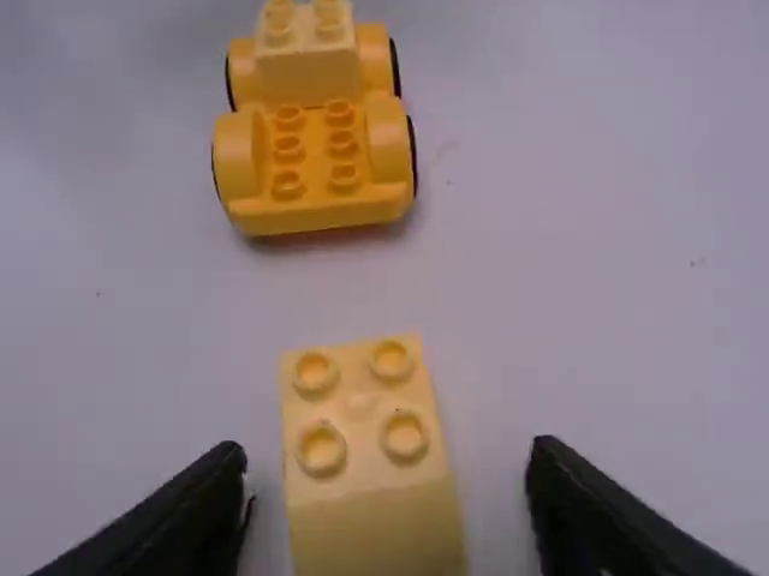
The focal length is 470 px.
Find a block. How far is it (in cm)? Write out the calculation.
Location: (373, 507)
Edge pixels: (284, 474), (446, 453)
Apparent size = sqrt((446 - 284)**2 + (474 - 453)**2) = 163 px
Real size ~ 3.0 cm
Depth = focal length * real size / apparent size = 470 * 3.0 / 163 = 8.7 cm
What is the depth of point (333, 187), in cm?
13.1
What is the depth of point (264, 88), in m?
0.149
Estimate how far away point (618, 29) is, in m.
0.218
